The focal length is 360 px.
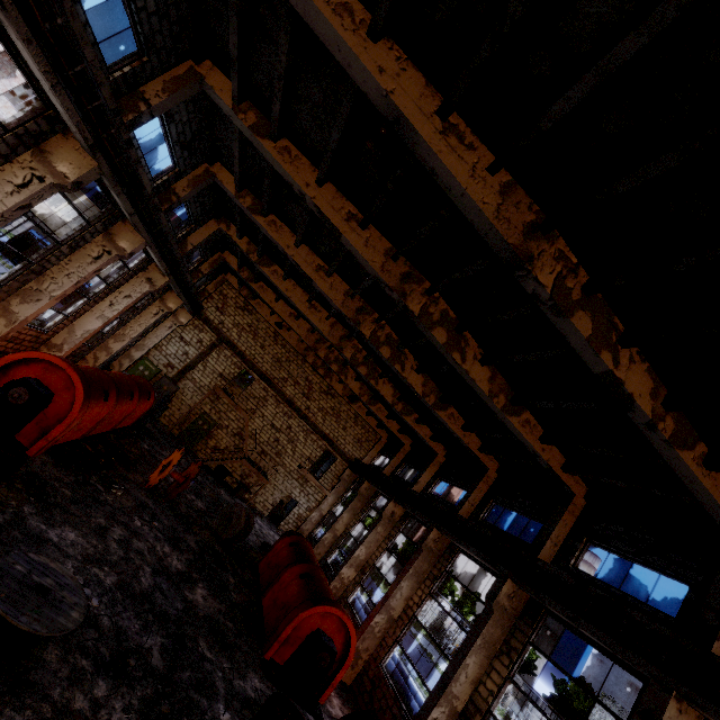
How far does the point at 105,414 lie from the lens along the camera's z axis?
12773mm

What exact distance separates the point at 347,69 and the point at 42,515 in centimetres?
1139

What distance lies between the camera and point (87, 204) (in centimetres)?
2762

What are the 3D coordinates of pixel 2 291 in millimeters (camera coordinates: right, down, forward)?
(-11085, -2112, 11172)

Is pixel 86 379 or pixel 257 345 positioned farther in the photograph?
pixel 257 345

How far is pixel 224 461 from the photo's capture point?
22875 mm

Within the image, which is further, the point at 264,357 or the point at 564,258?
the point at 264,357

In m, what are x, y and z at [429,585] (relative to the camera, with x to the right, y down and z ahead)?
(2.80, 9.13, 14.57)

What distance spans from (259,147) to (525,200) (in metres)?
7.53

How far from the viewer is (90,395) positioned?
1043 centimetres

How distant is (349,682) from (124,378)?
14876 mm

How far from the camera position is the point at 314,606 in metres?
11.0

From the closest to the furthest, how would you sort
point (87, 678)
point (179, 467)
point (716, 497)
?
point (87, 678)
point (716, 497)
point (179, 467)

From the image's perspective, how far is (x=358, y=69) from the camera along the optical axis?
6188mm

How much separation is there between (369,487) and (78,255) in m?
19.6

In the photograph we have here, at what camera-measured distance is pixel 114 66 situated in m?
8.37

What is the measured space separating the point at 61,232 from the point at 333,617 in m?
31.7

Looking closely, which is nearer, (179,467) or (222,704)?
(222,704)

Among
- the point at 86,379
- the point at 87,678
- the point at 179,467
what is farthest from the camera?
the point at 179,467

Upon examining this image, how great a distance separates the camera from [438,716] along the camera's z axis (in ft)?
32.9

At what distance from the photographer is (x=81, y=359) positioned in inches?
771

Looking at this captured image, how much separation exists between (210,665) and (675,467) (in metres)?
11.6

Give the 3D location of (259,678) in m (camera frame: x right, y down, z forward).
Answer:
(-2.69, 8.52, 9.62)
